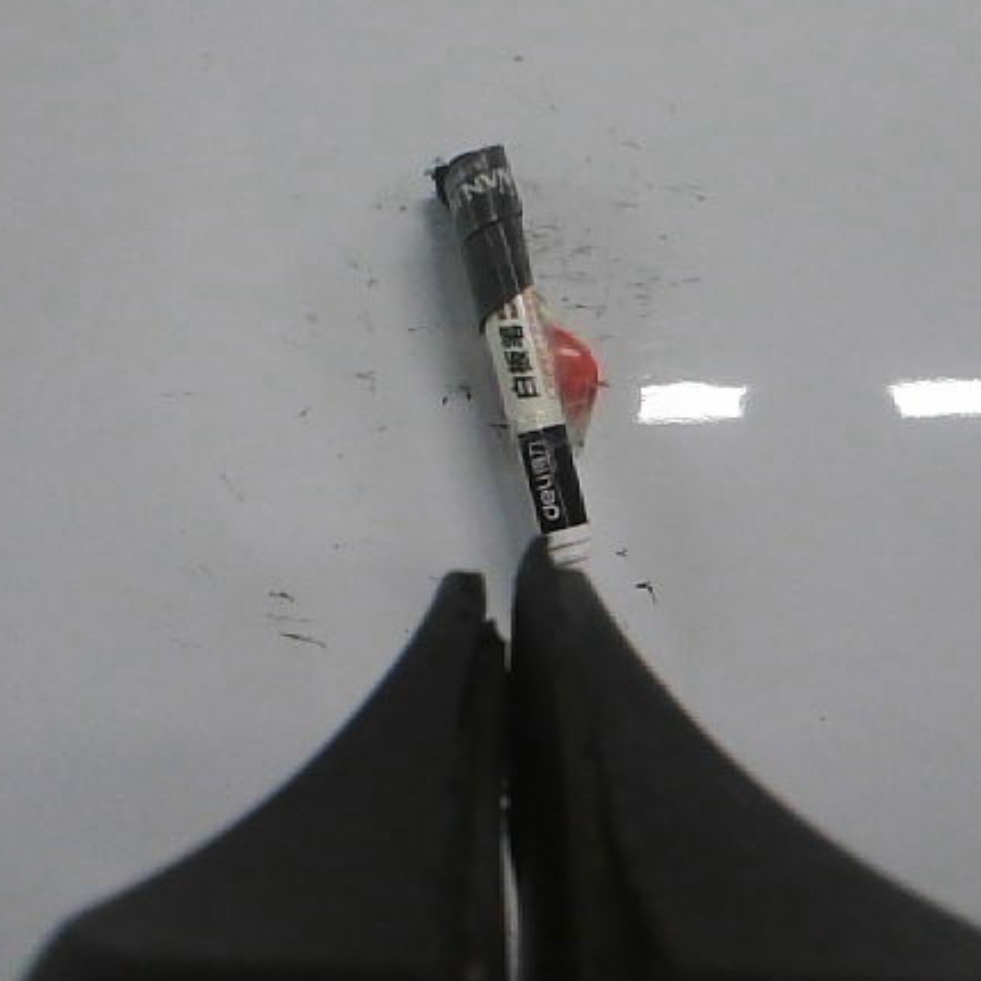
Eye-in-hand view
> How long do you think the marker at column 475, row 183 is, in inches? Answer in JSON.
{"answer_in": 4.5}
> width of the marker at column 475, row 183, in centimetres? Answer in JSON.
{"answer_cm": 1.6}
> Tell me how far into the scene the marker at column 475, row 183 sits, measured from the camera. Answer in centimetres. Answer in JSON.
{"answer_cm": 30.5}
